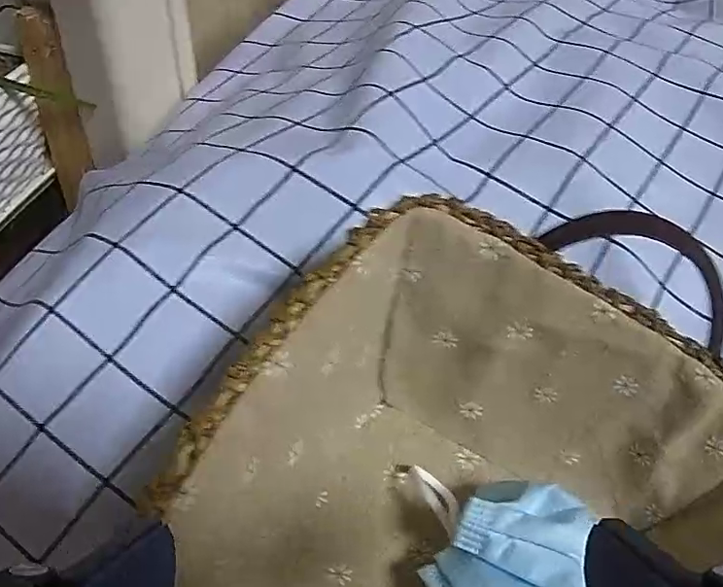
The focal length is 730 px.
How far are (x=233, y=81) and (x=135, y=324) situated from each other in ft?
0.84

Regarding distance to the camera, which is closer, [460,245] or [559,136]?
[460,245]

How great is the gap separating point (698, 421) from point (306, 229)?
0.574 ft

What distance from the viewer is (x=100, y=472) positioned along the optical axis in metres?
0.25

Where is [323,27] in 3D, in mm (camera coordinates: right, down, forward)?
(-29, -195, 508)

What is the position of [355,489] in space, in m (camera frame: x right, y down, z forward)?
(-0.003, 0.075, 0.273)

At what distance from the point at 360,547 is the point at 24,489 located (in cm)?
12.7

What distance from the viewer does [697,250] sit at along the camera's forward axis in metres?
0.23

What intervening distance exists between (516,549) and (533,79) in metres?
0.30

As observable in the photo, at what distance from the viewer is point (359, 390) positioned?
268 mm

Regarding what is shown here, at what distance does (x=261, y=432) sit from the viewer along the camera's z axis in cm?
20.2

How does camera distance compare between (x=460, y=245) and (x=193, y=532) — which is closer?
(x=193, y=532)

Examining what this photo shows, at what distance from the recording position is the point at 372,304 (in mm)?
248

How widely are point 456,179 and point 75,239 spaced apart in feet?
0.61

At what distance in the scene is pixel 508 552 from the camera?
21.9cm

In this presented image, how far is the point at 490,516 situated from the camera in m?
0.23

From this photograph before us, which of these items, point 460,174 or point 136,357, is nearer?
point 136,357

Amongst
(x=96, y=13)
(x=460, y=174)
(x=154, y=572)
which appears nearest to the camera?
(x=154, y=572)

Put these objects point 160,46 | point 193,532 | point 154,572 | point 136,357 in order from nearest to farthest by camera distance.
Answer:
point 154,572 < point 193,532 < point 136,357 < point 160,46

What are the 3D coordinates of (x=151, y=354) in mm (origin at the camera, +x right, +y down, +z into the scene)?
(-82, 23, 276)

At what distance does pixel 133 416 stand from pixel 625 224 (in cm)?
18.9

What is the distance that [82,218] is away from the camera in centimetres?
35.4

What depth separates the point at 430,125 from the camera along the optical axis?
1.217 feet
